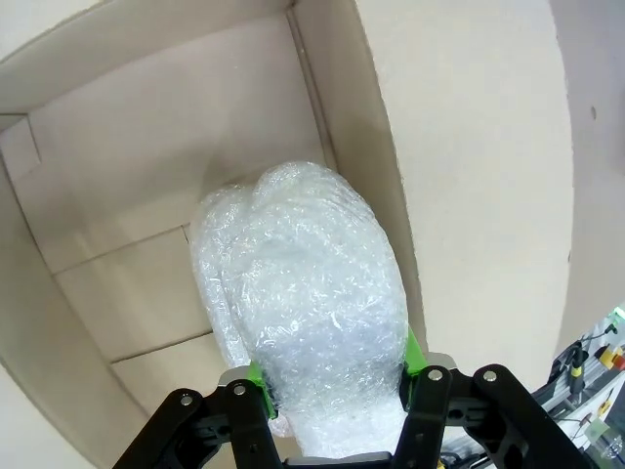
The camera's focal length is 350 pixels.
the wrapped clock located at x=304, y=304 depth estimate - 0.110 m
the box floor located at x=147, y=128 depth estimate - 0.216 m
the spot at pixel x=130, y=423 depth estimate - 0.263 m
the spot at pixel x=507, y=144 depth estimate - 0.159 m
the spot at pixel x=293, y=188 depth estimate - 0.129 m
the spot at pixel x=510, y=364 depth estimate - 0.226 m
